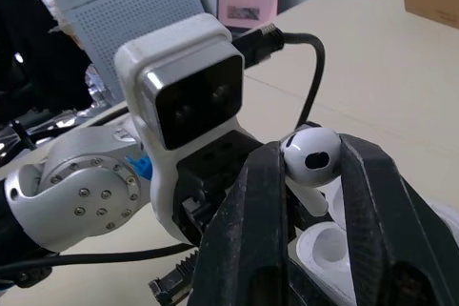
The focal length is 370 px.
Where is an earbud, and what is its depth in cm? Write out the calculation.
Pixel: (310, 151)
Edge pixels: (310, 128), (310, 186)
Size in the image = 186 - 128 = 58 px
Actual size ≈ 1.5 cm
Depth = focal length · actual size / size in the image = 370 · 1.5 / 58 = 9.6 cm
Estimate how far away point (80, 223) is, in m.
0.229
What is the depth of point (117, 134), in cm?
24.3
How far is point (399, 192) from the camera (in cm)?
7.0
